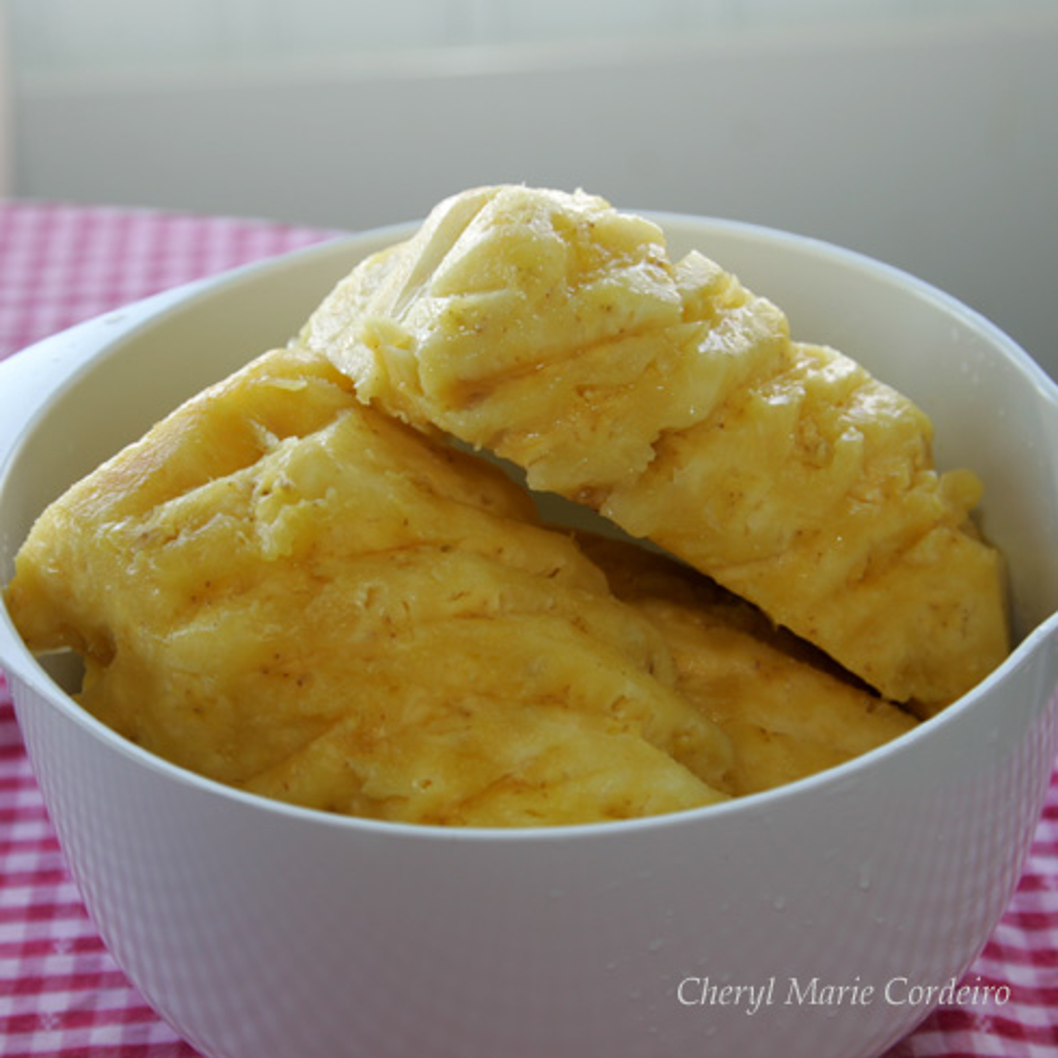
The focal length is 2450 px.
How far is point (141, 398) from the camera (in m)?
0.548
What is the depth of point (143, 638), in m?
0.444
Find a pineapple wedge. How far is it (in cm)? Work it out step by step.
Position in the image: (683, 426)
Edge pixels: (385, 251), (1007, 633)
Apparent size = √((1007 − 385)² + (633 − 251)²) = 730 px
Real size ≈ 14.0 cm
Depth = focal length × real size ÷ apparent size = 2450 × 14.0 ÷ 730 = 47.0 cm
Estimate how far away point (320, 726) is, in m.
0.444
